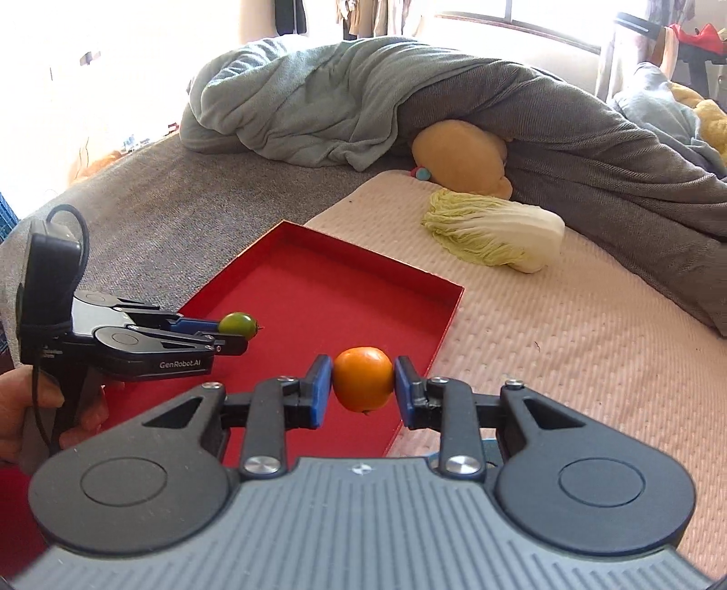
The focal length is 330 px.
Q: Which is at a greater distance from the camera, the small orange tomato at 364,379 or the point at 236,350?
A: The point at 236,350, I'd say.
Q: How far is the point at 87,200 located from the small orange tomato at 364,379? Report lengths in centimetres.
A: Around 82.2 cm, point to point.
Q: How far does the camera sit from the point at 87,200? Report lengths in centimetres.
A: About 58.5 cm.
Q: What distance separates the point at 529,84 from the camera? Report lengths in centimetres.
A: It's about 45.9 cm away.
